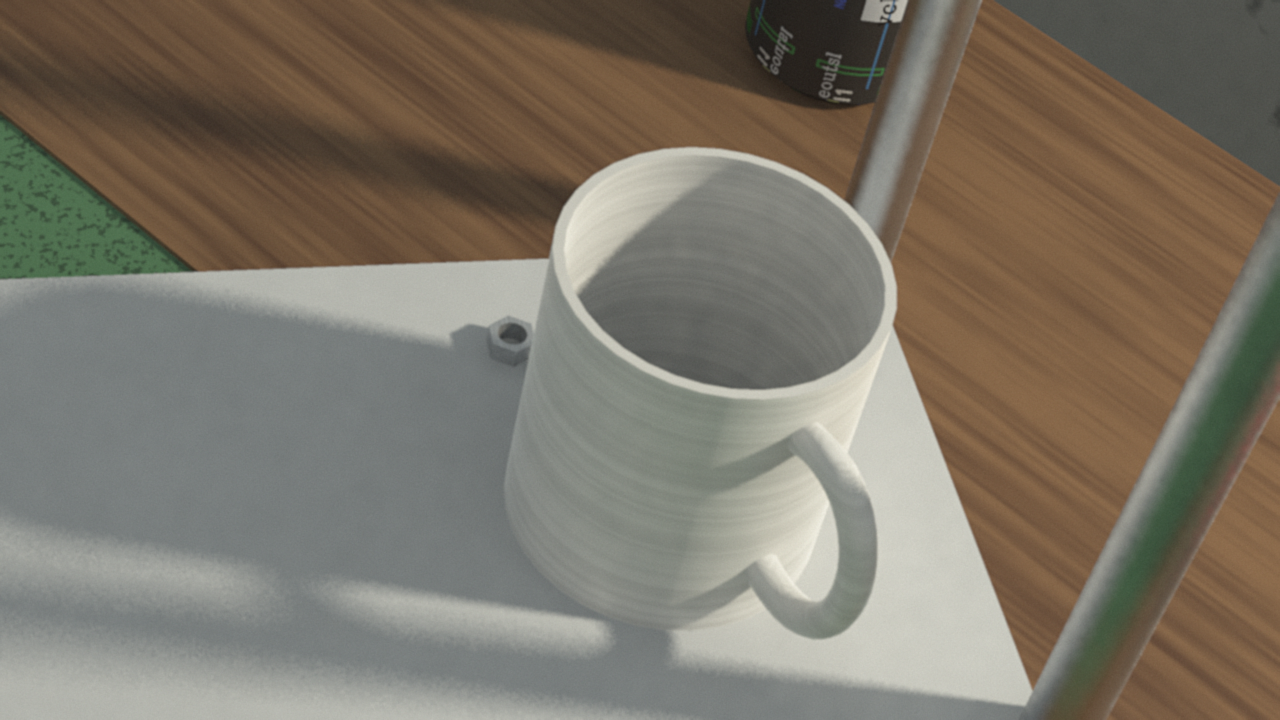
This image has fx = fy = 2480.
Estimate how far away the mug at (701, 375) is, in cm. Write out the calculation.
Real size ≈ 13.0 cm
Edge pixels: (682, 630), (719, 149)
Size in the image = √((719 − 682)² + (630 − 149)²) = 482 px
Distance from the camera = focal length × real size / size in the image = 2480 × 13.0 / 482 = 66.9 cm
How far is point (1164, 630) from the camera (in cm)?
72.1
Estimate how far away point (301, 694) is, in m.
0.64
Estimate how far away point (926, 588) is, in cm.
69.9
